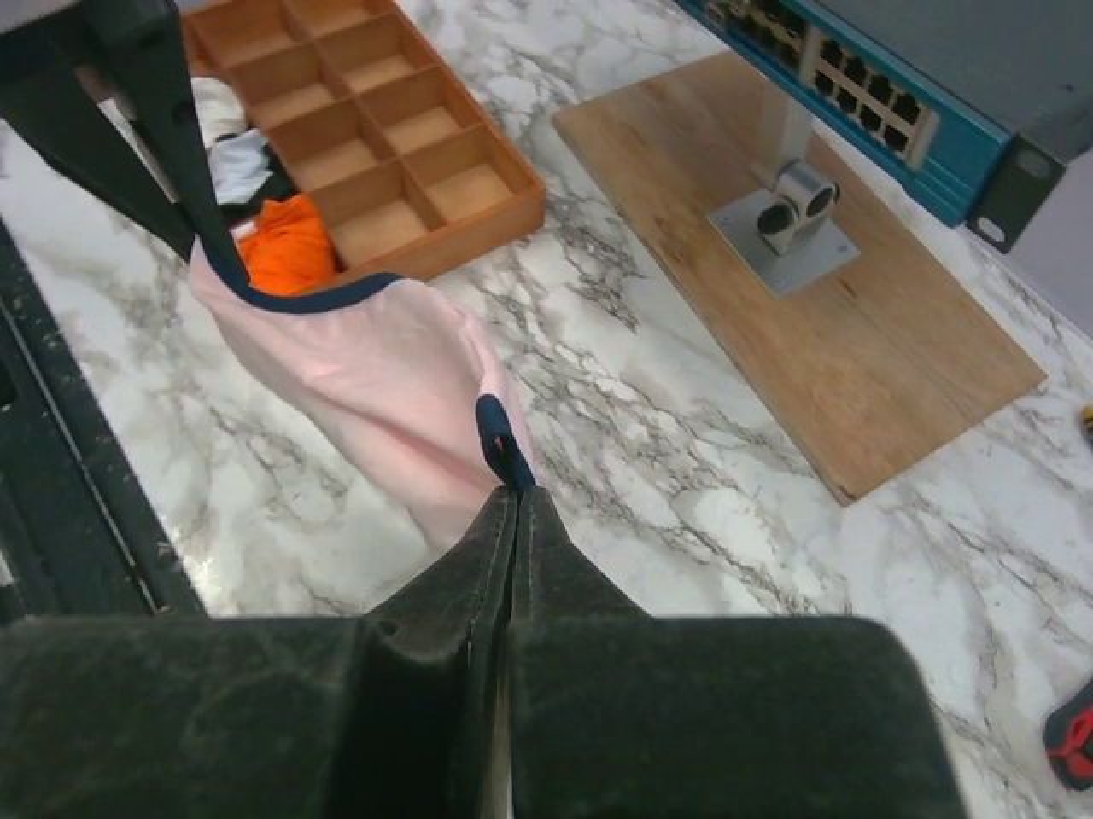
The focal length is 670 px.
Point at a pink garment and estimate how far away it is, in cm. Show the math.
Pixel: (388, 371)
Endpoints: (307, 414), (428, 286)
Apparent size = sqrt((428 - 307)**2 + (414 - 286)**2) = 176 px
Actual size ~ 5.1 cm
Distance = focal length * actual size / apparent size = 670 * 5.1 / 176 = 19.4 cm
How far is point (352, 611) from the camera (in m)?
0.448
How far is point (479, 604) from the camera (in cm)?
8.3
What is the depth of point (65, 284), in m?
0.538
